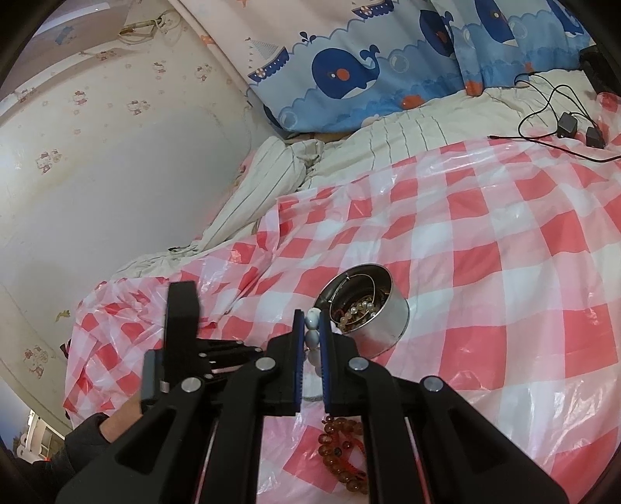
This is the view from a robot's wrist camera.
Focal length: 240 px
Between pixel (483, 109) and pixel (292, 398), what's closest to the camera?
Pixel (292, 398) is nearer the lens.
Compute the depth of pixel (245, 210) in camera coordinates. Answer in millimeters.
699 mm or so.
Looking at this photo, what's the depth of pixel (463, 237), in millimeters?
The depth is 244 mm.
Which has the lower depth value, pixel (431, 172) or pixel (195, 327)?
That would be pixel (195, 327).
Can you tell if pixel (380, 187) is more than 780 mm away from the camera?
no
